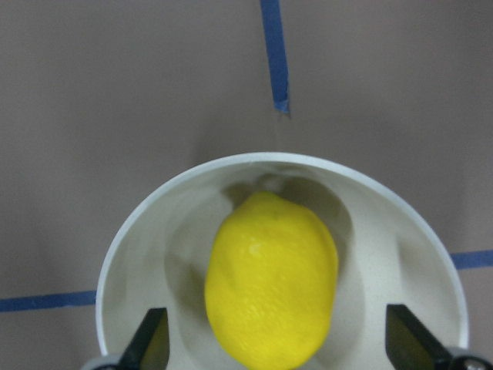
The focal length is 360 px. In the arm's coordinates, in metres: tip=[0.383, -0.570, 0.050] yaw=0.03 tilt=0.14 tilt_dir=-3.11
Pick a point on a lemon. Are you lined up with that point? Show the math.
Lemon: at (270, 282)
Going straight down, the gripper lands at: (274, 314)
Offset right in the picture ≈ 0.000 m
Offset up in the picture ≈ 0.018 m
Picture right, in the arm's axes = (cos(yaw), sin(yaw)) = (cos(0.03), sin(0.03)) = (1.000, 0.030)
Picture up, in the arm's axes = (-sin(yaw), cos(yaw)) = (-0.030, 1.000)
Move = offset right * picture right + offset up * picture up = 0.000 * (1.000, 0.030) + 0.018 * (-0.030, 1.000) = (-0.001, 0.018) m
Goal = tip + move = (0.383, -0.570) + (-0.001, 0.018) = (0.382, -0.552) m
Length of the move = sqrt((-0.001)^2 + 0.018^2) = 0.018 m
Lined up (within 0.02 m)? 0.018 < 0.02, so yes
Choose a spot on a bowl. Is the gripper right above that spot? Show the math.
Bowl: at (155, 224)
Going straight down, the gripper lands at: (274, 314)
Offset right in the picture ≈ -0.054 m
Offset up in the picture ≈ 0.041 m
Picture right, in the arm's axes = (cos(yaw), sin(yaw)) = (cos(0.03), sin(0.03)) = (1.000, 0.030)
Picture up, in the arm's axes = (-sin(yaw), cos(yaw)) = (-0.030, 1.000)
Move = offset right * picture right + offset up * picture up = -0.054 * (1.000, 0.030) + 0.041 * (-0.030, 1.000) = (-0.055, 0.039) m
Goal = tip + move = (0.383, -0.570) + (-0.055, 0.039) = (0.328, -0.531) m
Length of the move = sqrt((-0.055)^2 + 0.039^2) = 0.067 m
Lined up (within 0.02 m)? 0.067 >= 0.02, so no
